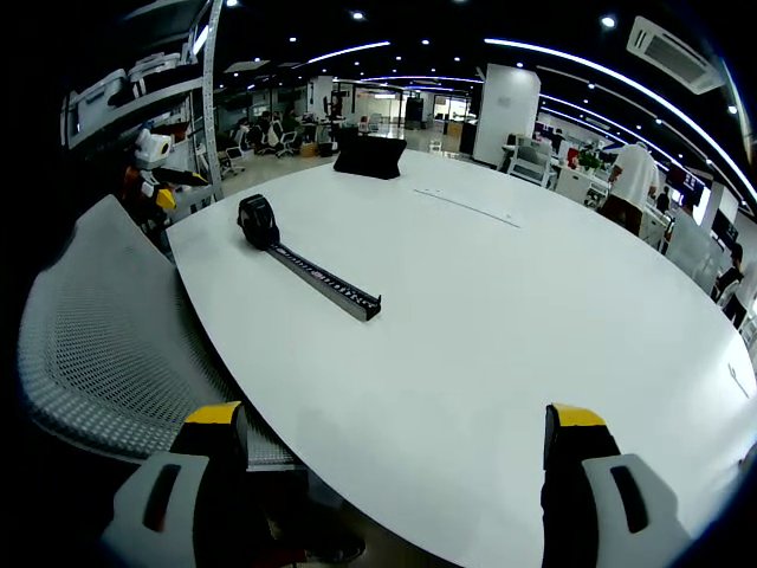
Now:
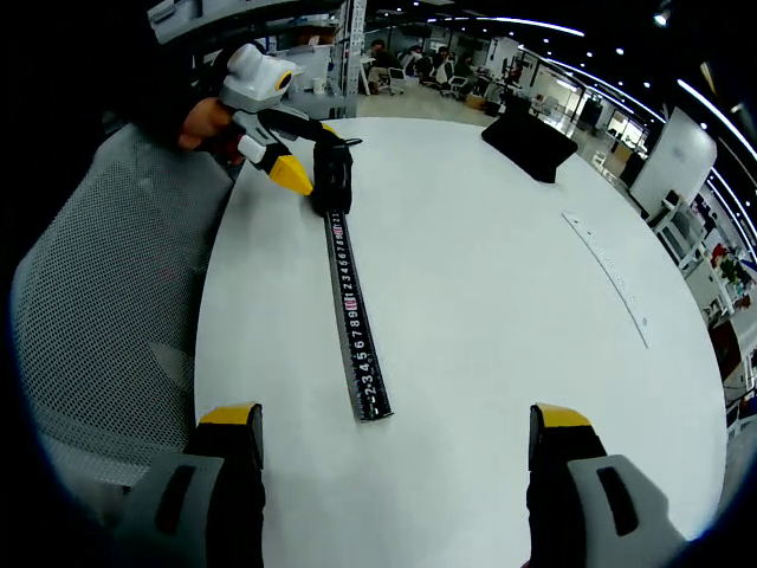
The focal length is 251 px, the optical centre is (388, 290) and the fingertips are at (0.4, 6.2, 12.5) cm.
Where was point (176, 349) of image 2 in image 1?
[195, 363]
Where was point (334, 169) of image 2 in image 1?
[257, 216]
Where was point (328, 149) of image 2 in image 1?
[246, 203]
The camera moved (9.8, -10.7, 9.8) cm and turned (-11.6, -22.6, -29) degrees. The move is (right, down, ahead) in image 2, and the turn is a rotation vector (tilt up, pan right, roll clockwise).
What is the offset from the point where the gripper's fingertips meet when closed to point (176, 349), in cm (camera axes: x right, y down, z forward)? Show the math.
In image 1: (195, 363)
Lens distortion: too large to triangulate
Estimated depth ≈ 18.5 cm
Right of the camera ≈ -21.8 cm
Down from the camera ≈ 6.1 cm
From the fingertips = (right, down, depth) - fingertips = (-21.8, 6.1, 18.5) - (0.4, 6.2, 12.5) = (-22.2, -0.1, 6.0) cm
Between the fingers? no
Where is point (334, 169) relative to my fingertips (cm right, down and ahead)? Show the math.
In image 1: (257, 216)
Lens distortion: too large to triangulate
Estimated depth ≈ 25.9 cm
Right of the camera ≈ -6.2 cm
Down from the camera ≈ -13.8 cm
From the fingertips = (right, down, depth) - fingertips = (-6.2, -13.8, 25.9) - (0.4, 6.2, 12.5) = (-6.6, -20.0, 13.4) cm
Between the fingers? no
